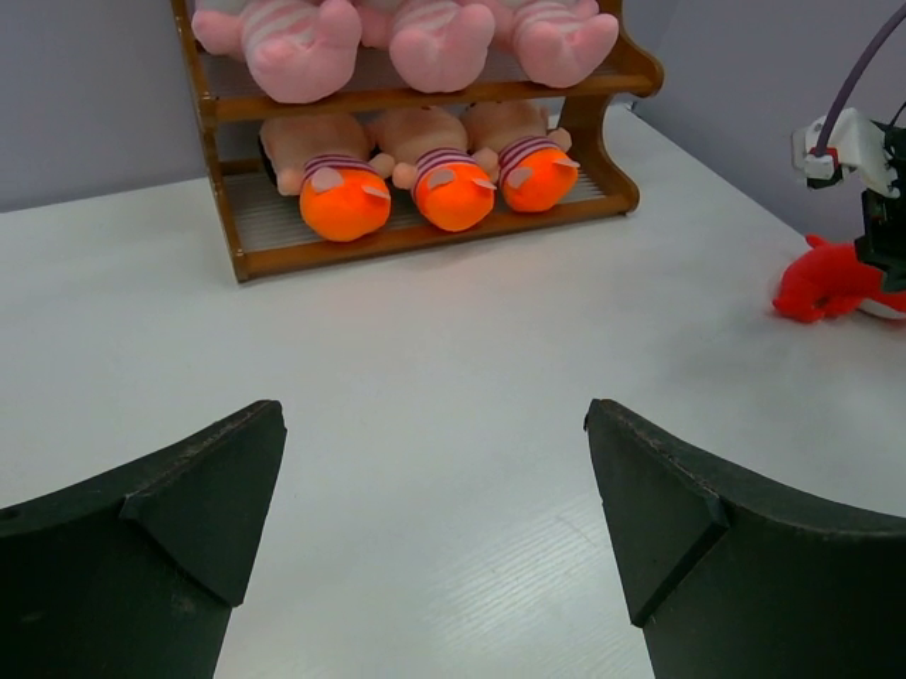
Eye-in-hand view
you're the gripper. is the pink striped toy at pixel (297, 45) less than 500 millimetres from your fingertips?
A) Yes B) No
A) Yes
